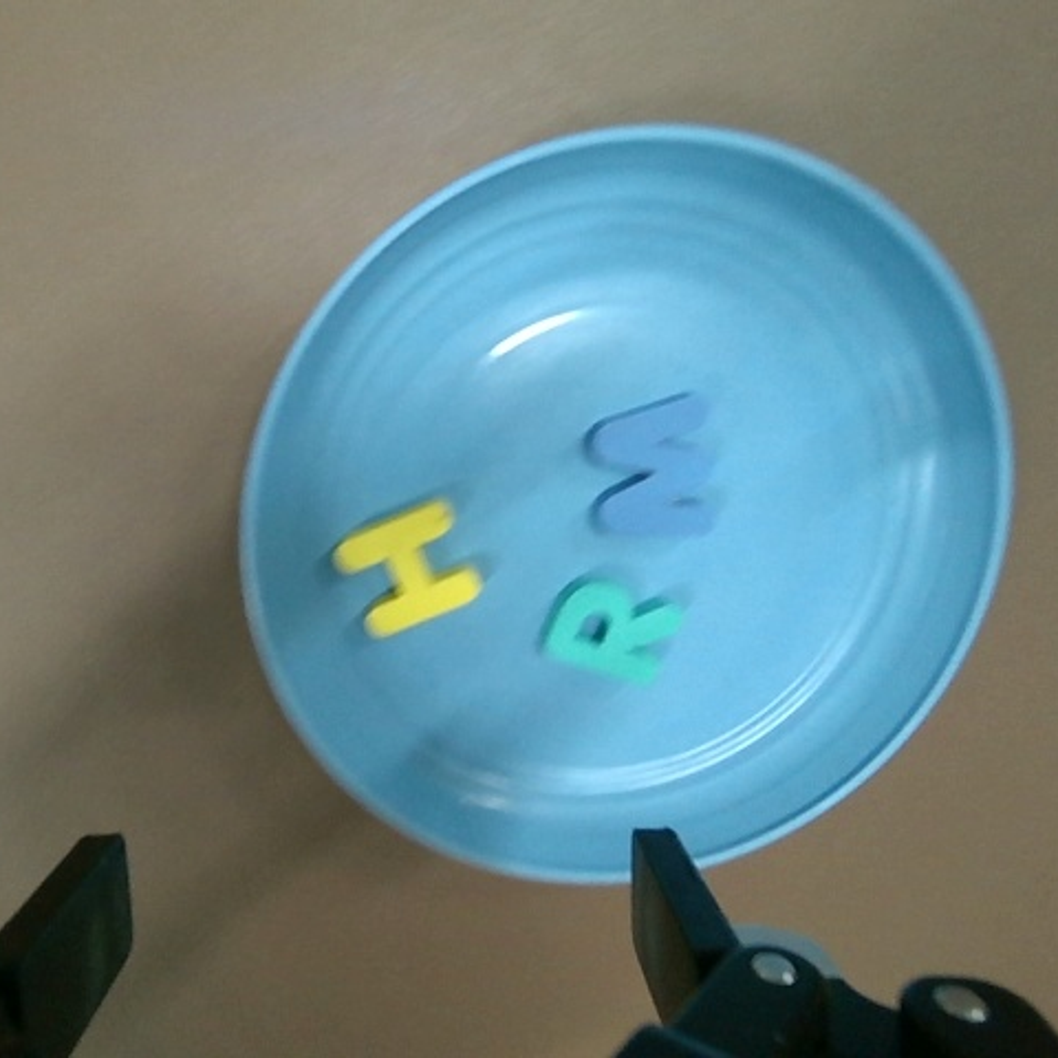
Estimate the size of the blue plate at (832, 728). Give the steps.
Actual size ≈ 19.5 cm
Edges: (313, 755), (936, 256)
Size in pixels = √((936 - 313)² + (755 - 256)²) = 798 px
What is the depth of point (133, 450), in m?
0.22
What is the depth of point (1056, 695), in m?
0.26
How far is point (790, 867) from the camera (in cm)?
27.3
